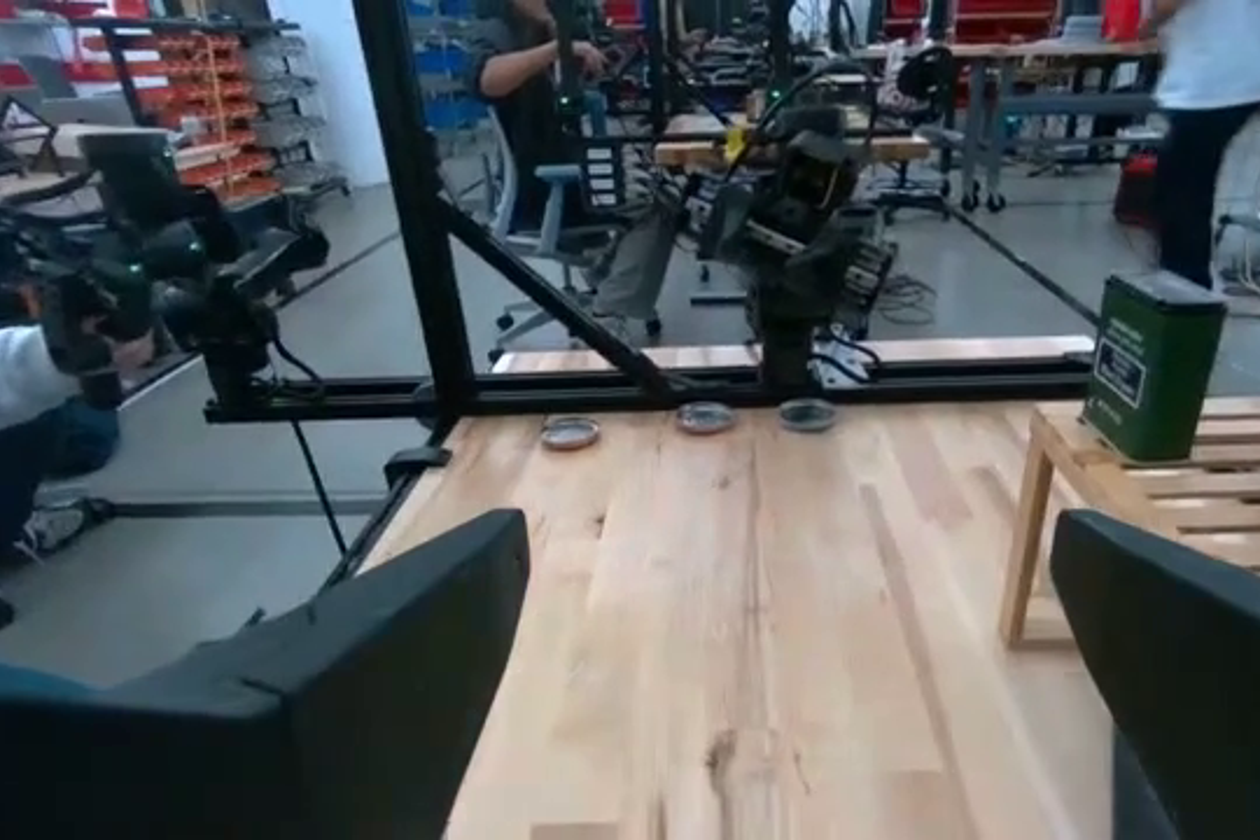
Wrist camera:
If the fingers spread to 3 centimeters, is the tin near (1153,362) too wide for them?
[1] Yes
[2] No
[1] Yes

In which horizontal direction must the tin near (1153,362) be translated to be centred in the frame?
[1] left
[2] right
[1] left

